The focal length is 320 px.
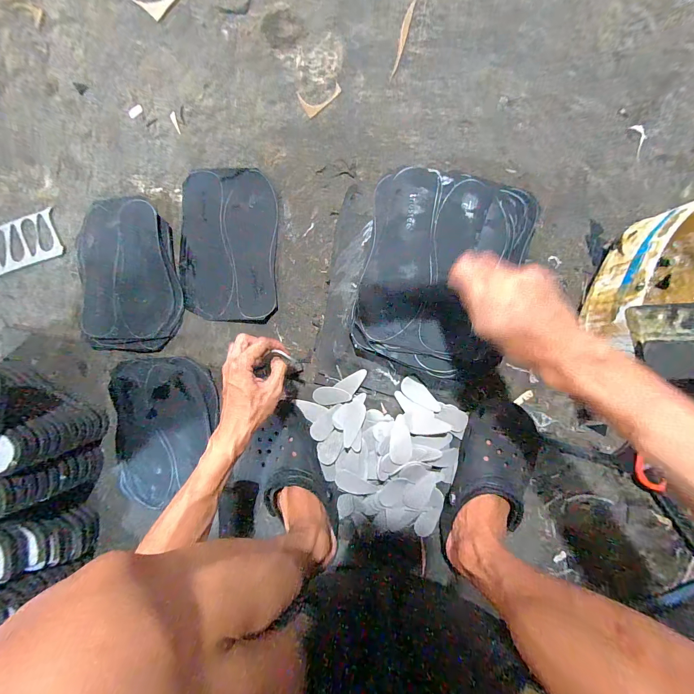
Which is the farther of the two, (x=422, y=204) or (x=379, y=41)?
(x=379, y=41)

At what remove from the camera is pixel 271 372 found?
1.447ft

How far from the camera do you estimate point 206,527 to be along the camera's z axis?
37.1 centimetres

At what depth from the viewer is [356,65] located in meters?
0.522

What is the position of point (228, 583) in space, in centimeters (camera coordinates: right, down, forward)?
(-7.6, 15.1, 20.4)

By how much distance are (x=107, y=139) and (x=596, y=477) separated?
1.030m

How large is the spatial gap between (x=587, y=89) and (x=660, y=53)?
0.100 metres

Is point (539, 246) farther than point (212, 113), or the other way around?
point (212, 113)

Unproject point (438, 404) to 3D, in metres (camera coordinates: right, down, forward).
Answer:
(0.144, 0.090, 0.499)

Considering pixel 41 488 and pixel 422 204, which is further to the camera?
pixel 41 488

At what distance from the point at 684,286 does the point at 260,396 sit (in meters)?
0.566

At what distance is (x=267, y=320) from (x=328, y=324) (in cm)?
11.3

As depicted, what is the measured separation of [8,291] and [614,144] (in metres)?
1.090

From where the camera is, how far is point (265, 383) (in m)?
0.430

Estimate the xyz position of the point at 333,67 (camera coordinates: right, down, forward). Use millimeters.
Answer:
(-22, -465, 529)

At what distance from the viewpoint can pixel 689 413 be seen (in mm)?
251

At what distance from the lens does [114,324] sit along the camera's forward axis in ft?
1.926

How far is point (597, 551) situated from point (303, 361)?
550mm

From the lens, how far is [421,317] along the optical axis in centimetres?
45.2

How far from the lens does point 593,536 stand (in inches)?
19.37

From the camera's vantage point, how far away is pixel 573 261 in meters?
0.491

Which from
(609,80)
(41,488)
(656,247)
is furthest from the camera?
(41,488)

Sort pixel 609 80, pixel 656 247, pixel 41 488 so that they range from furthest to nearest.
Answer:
pixel 41 488
pixel 609 80
pixel 656 247
